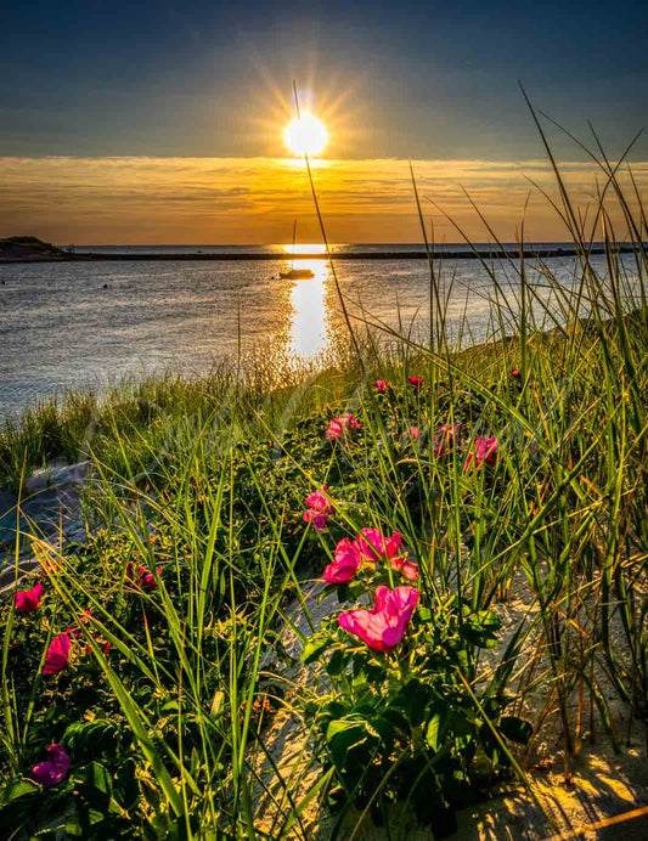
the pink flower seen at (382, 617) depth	795 mm
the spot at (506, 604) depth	852 mm
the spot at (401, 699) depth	796 mm
